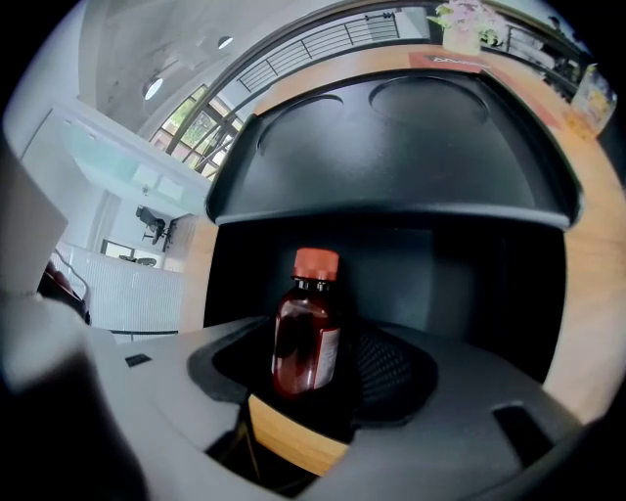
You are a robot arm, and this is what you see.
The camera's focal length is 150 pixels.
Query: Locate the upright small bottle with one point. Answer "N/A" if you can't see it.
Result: <304, 338>
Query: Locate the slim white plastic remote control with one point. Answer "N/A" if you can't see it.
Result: N/A
